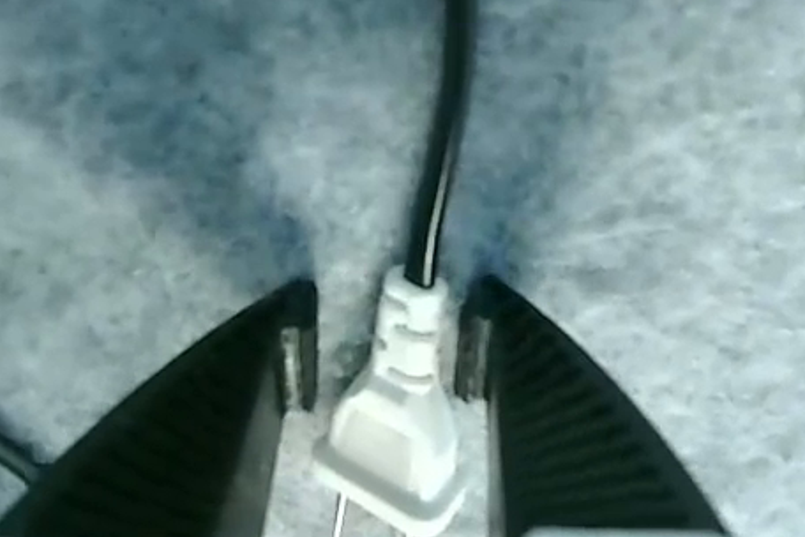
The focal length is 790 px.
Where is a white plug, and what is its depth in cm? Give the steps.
Position in the image: (385, 456)
Edge pixels: (342, 399), (458, 446)
Size in the image = sqrt((458 - 342)^2 + (446 - 399)^2) = 125 px
True size ≈ 1.9 cm
Depth = focal length * true size / size in the image = 790 * 1.9 / 125 = 12.0 cm
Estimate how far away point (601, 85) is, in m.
0.10
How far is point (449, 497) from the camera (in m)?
0.12
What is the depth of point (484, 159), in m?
0.10
